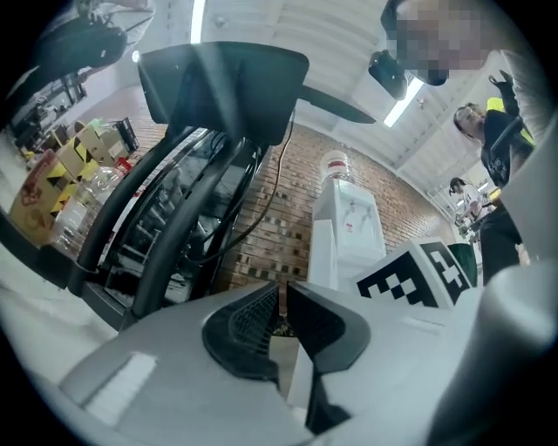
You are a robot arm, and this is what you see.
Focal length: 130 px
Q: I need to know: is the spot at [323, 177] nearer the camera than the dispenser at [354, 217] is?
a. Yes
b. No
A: b
